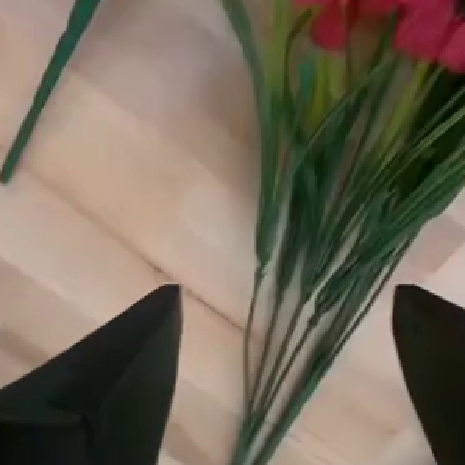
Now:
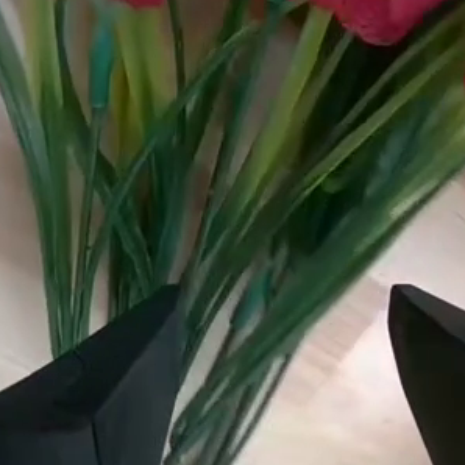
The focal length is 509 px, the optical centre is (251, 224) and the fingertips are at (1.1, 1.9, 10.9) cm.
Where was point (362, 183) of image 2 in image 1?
[448, 152]
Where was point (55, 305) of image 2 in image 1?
[262, 213]
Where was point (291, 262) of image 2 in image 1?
[400, 199]
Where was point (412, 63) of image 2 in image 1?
out of view
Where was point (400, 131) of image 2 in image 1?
out of view
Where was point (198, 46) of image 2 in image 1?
[359, 69]
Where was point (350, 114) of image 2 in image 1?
[440, 112]
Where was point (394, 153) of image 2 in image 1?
out of view
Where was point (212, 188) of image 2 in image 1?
[358, 151]
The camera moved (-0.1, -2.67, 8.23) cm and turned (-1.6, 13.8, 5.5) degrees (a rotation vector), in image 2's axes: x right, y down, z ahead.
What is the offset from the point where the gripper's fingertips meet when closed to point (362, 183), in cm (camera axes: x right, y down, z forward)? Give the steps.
Same point in image 1: (448, 152)
Lens distortion: small
Without the rotation = (448, 152) rotated by (1.6, -13.8, -5.5) degrees = (310, 130)
Disparity in y = 130 − 183 = -53 px
Pixels from centre = 130 − 224 = -94 px
Depth = (focal length × move down − pixels from centre × move ahead) ÷ disparity = (509 × (-2.67) − (-94) × 8.23) ÷ (-53) = (-1359.03 − (-773.62)) ÷ (-53) = -585.41 ÷ (-53) = 11.0 cm
Right of the camera = (x − centre x) × depth ÷ focal length = (362 − 251) × 11.0 ÷ 509 = 2.4 cm
Down from the camera = (y − centre y) × depth ÷ focal length = (183 − 224) × 11.0 ÷ 509 = -0.9 cm
From the fingertips = (right, down, depth) − fingertips = (2.4, -0.9, 11.0) − (1.1, 1.9, 10.9) = (1.3, -2.8, 0.1) cm
Between the fingers? no
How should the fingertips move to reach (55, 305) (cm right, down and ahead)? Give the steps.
Same point in image 1: (262, 213)
Lens distortion: small
Without the rotation = (262, 213) rotated by (1.6, -13.8, -5.5) degrees = (136, 203)
Disparity in y = 203 − 305 = -102 px
Pixels from centre = 203 − 224 = -21 px
Depth = (focal length × move down − pixels from centre × move ahead) ÷ disparity = (509 × (-2.67) − (-21) × 8.23) ÷ (-102) = (-1359.03 − (-172.83)) ÷ (-102) = -1186.2 ÷ (-102) = 11.6 cm
Right of the camera = (x − centre x) × depth ÷ focal length = (55 − 251) × 11.6 ÷ 509 = -4.5 cm
Down from the camera = (y − centre y) × depth ÷ focal length = (305 − 224) × 11.6 ÷ 509 = 1.8 cm
From the fingertips = (right, down, depth) − fingertips = (-4.5, 1.8, 11.6) − (1.1, 1.9, 10.9) = (-5.6, -0.1, 0.7) cm
Between the fingers? no
